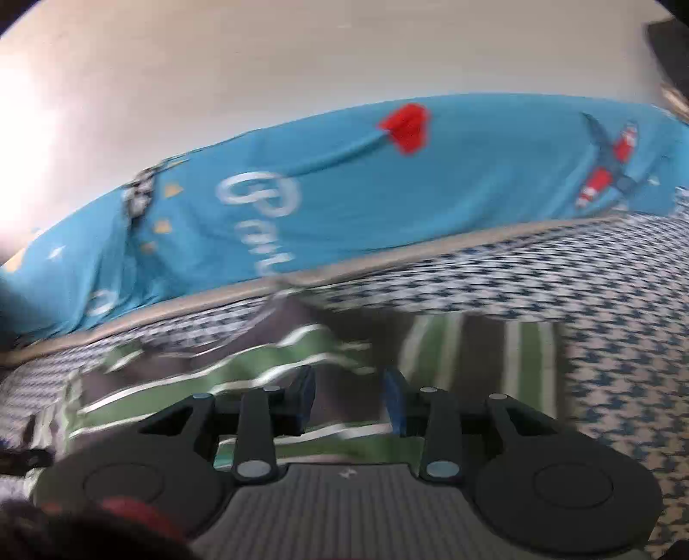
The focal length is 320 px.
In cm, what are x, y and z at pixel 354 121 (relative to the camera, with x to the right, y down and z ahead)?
(0.8, -19.2, 31.2)

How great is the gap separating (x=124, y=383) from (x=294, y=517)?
29.8 cm

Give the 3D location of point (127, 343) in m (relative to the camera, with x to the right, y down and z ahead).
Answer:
(-0.237, 0.049, 0.289)

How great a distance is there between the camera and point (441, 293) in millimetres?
285

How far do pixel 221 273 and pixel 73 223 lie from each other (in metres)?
0.273

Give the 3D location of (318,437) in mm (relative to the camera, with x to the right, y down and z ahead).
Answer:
(-17, 86, 188)

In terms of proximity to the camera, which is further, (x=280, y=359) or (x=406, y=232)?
(x=406, y=232)

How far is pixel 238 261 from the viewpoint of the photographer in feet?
1.151

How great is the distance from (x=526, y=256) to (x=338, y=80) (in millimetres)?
310

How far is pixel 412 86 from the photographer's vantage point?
349 millimetres

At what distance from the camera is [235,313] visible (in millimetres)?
329

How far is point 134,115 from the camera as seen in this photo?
33.3cm

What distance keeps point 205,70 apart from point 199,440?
448mm

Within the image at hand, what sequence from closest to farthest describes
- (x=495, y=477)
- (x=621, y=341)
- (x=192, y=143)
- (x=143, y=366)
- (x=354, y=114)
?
(x=495, y=477) → (x=621, y=341) → (x=143, y=366) → (x=354, y=114) → (x=192, y=143)

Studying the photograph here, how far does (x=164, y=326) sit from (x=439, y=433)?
0.362 meters

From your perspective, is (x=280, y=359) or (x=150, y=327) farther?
(x=150, y=327)

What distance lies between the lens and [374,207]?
33.2 centimetres

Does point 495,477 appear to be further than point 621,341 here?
No

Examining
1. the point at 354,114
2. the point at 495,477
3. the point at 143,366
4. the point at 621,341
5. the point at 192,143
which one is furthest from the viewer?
the point at 192,143

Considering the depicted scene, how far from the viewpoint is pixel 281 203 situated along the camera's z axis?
0.330m

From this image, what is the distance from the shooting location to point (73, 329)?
378 millimetres

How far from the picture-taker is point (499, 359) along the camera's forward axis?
20.9 centimetres

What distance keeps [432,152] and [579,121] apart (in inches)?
9.05
